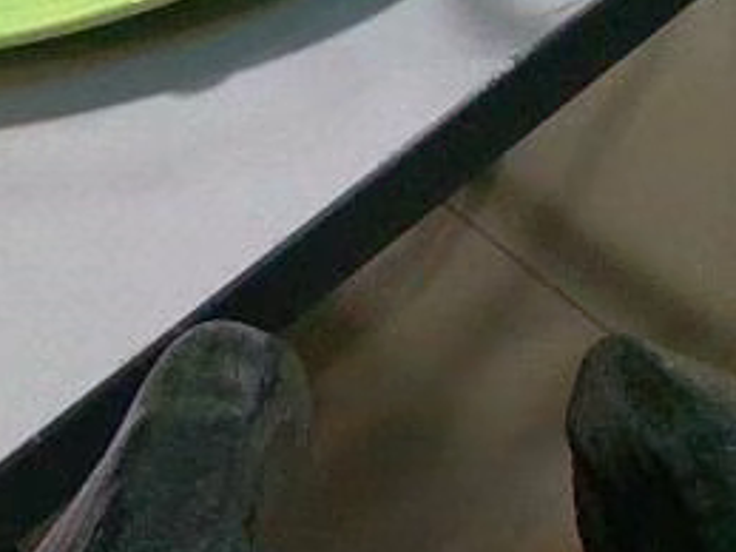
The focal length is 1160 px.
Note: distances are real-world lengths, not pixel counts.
line length the spot at pixel 387,61 to the spot at pixel 194,135 - 3.4 centimeters
the spot at pixel 527,83 distance from viewpoint - 19.3 centimeters
nearest pick (the spot at pixel 387,61, the spot at pixel 4,490) - The spot at pixel 4,490
sensor-to-spot at pixel 421,149 distance - 18.5 centimeters
lens-to-spot at pixel 194,135 distance - 19.1 centimeters
